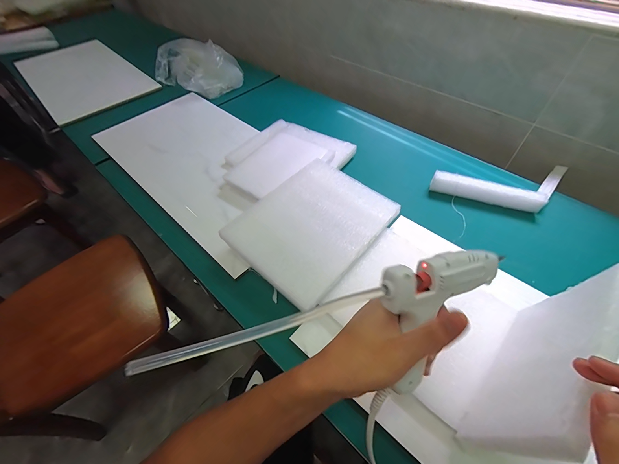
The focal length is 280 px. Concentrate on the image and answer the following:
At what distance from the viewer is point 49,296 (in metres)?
0.877

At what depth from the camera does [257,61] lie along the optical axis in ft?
3.742

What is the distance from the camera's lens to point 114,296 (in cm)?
81.2

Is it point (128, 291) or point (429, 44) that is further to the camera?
point (128, 291)

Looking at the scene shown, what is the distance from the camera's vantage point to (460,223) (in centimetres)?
53.8

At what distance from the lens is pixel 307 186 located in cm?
49.7

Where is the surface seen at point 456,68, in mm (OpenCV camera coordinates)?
(354, -395, 673)

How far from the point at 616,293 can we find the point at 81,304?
3.602 ft

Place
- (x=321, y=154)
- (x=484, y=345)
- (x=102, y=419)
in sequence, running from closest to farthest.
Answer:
(x=484, y=345) < (x=321, y=154) < (x=102, y=419)

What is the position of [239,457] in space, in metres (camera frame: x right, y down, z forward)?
(-0.067, 0.215, 0.266)

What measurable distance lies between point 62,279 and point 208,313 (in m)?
0.539

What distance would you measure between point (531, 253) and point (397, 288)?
441 millimetres

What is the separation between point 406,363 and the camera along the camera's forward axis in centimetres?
20.2

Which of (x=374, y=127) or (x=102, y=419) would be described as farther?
(x=102, y=419)

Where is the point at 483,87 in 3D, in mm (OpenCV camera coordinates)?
(406, -337, 652)

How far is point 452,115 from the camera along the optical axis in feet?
2.482

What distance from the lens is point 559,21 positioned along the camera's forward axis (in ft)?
1.675

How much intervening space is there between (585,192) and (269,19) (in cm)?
115.3

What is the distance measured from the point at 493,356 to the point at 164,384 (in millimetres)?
1108

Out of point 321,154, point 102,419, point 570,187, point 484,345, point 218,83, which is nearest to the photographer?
point 484,345

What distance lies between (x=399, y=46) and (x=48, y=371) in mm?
1265

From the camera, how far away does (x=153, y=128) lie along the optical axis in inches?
32.31
